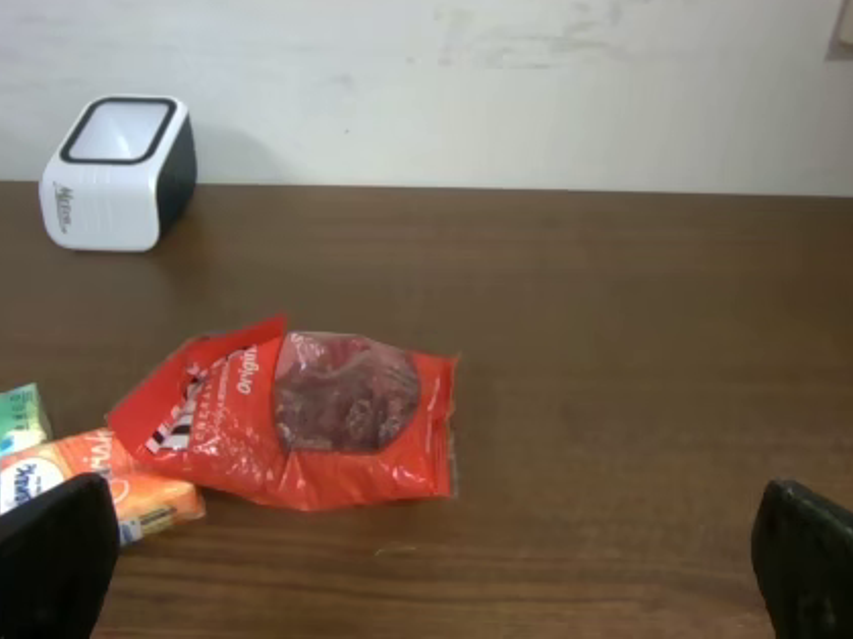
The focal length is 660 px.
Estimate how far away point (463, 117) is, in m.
0.60
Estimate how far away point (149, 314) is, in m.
0.44
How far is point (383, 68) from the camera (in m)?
0.58
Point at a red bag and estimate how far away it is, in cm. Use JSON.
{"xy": [296, 422], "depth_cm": 30.7}
